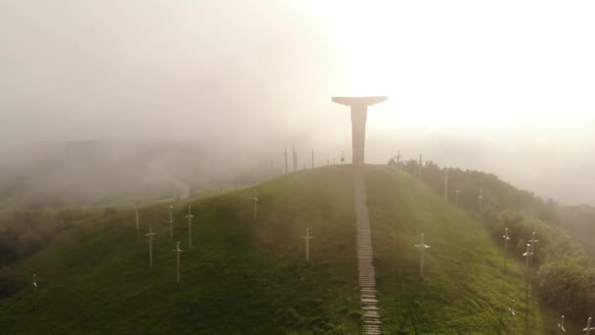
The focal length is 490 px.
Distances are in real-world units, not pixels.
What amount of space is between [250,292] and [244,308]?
294 cm

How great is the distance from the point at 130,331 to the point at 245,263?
16918 mm

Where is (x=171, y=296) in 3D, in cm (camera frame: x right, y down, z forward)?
(-1604, 1641, 6259)

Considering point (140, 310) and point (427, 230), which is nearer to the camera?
point (140, 310)

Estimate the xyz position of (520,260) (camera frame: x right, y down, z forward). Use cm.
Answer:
(3354, 1393, 7394)

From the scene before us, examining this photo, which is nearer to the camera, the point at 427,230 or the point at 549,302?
the point at 549,302

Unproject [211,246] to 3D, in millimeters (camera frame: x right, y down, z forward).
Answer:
(-12824, 11798, 73500)

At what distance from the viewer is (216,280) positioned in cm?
6438

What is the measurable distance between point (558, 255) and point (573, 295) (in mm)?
11032

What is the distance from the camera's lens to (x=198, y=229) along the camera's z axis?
7944 cm

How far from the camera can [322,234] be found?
7244 centimetres

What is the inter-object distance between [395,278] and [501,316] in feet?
41.4

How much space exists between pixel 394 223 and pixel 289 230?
1639 centimetres

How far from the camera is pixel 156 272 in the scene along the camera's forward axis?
6900cm

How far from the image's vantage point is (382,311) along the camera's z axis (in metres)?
54.8

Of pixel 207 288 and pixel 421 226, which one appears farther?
pixel 421 226

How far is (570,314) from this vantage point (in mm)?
60219

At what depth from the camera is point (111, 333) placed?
57875mm

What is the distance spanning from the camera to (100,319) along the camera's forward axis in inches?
2409

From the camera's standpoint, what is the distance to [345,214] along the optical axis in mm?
77812

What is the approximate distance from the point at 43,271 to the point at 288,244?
132ft
